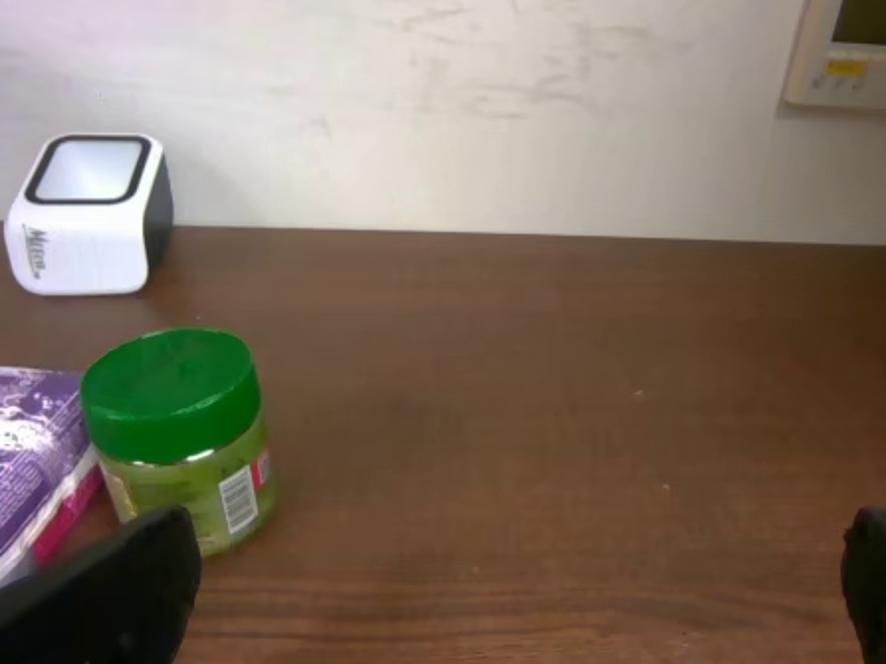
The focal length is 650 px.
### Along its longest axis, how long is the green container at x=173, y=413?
~9.8 cm

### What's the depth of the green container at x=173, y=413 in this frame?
~24.4 cm

